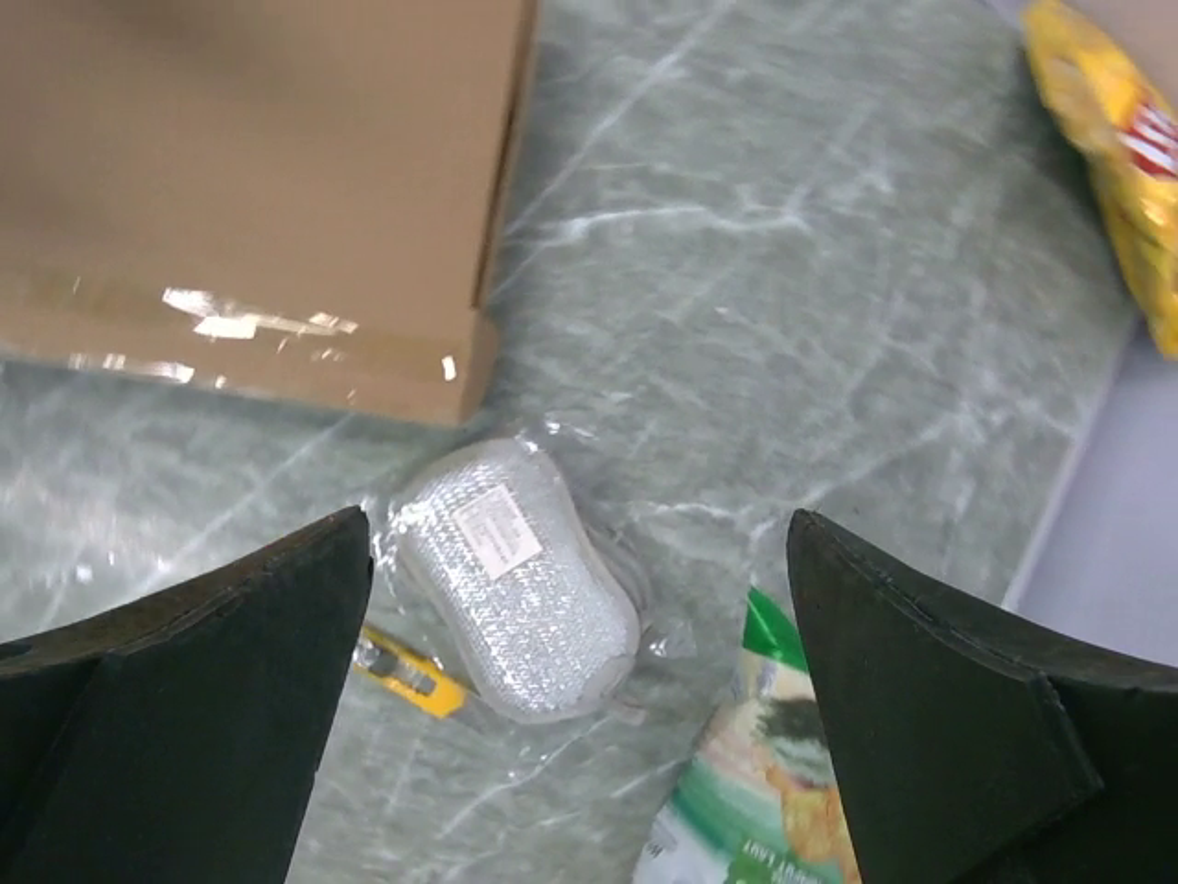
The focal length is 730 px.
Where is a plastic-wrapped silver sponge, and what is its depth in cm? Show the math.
Pixel: (507, 581)
Edges: (447, 458), (589, 710)
Apparent size = √((589 - 447)² + (710 - 458)²) = 289 px
True size ≈ 15.2 cm
Depth = focal length · true size / apparent size = 730 · 15.2 / 289 = 38.4 cm
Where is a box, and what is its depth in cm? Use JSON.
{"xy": [260, 166], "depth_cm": 33.4}
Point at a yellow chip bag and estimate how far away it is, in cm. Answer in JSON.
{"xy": [1114, 150], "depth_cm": 39.6}
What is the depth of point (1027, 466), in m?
0.489
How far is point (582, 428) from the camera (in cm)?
43.3
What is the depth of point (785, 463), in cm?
45.7
